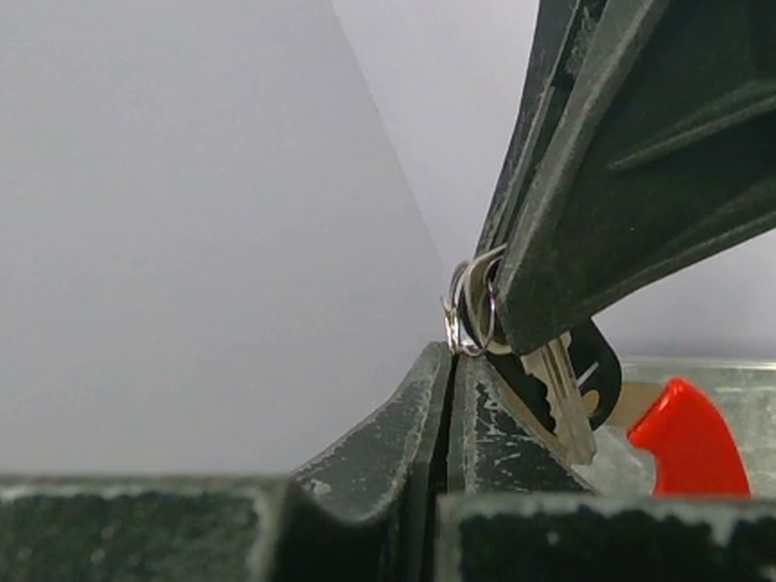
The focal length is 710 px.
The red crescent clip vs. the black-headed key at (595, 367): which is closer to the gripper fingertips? the black-headed key
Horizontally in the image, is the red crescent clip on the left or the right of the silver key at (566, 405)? right
